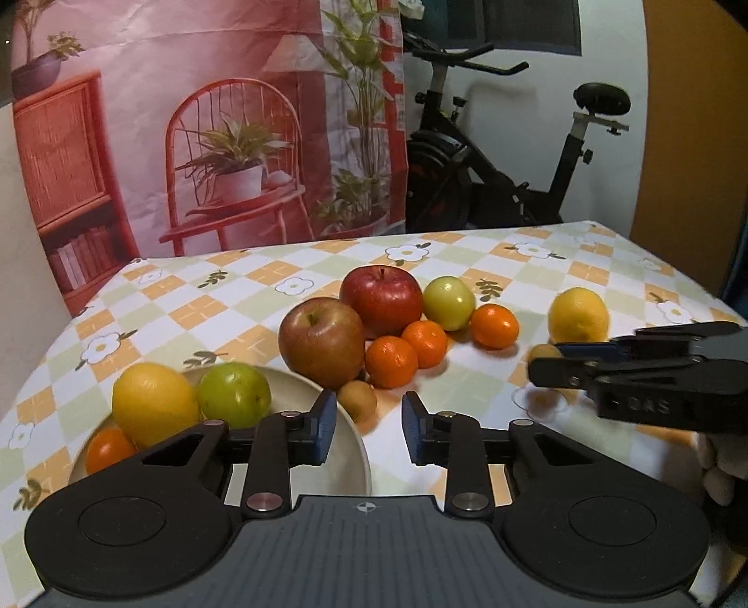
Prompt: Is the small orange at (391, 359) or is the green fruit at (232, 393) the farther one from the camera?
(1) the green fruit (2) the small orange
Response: (2)

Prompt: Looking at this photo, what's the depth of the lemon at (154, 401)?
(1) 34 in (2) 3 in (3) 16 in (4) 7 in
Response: (4)

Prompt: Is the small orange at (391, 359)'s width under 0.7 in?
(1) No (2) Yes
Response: (1)

